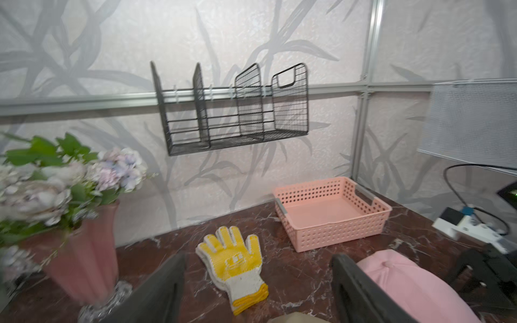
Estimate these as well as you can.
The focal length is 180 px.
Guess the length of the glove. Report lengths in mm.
224
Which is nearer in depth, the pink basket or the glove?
glove
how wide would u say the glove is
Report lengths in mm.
130
